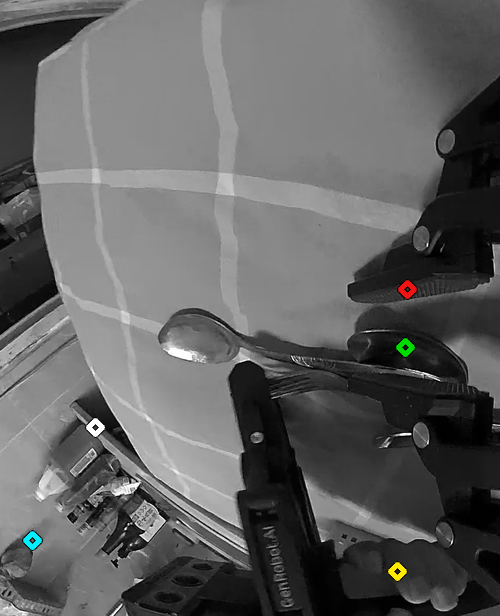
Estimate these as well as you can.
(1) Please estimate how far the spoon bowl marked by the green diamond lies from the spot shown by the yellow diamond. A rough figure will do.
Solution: 0.10 m
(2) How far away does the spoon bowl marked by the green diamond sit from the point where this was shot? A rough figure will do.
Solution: 0.11 m or so.
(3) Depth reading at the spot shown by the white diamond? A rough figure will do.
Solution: The camera is 0.70 m from the spot shown by the white diamond.
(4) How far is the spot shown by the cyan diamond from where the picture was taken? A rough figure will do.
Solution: Looks like 0.66 m.
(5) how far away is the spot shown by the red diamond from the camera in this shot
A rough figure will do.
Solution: 0.09 m.
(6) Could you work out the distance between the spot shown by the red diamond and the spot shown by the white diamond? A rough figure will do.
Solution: Looks like 0.79 m.
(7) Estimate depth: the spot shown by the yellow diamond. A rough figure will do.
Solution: 0.10 m or so.
